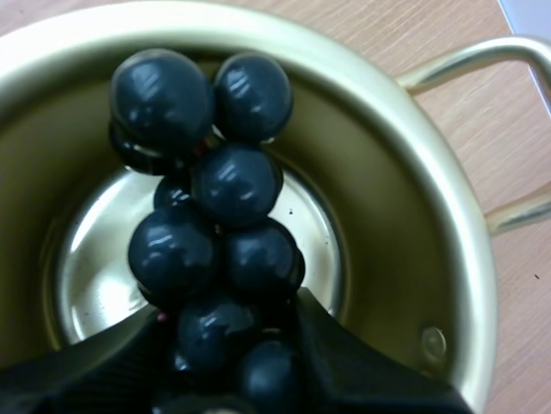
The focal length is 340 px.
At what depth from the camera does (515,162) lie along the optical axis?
181 millimetres

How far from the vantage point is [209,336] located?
0.281 ft

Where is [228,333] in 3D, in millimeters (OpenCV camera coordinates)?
(-13, 32, 87)

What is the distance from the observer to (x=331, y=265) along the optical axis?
6.17 inches

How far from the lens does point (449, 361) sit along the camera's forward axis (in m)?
0.096

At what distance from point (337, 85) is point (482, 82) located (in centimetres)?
13.5

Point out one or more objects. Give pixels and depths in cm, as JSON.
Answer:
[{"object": "pot", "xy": [413, 198], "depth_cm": 9.7}]

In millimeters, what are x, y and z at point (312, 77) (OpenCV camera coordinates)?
(9, -33, 82)

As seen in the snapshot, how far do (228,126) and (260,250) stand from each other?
0.033 metres

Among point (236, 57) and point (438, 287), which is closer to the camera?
point (236, 57)

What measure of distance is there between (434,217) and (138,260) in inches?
3.12

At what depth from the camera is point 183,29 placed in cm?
7.6

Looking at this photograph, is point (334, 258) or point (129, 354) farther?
point (334, 258)

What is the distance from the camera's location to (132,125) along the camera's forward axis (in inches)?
2.76

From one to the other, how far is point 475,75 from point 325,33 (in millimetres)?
84

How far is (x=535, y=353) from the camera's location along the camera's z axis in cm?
19.1

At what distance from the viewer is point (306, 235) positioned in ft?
0.507

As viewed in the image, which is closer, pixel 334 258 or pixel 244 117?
pixel 244 117
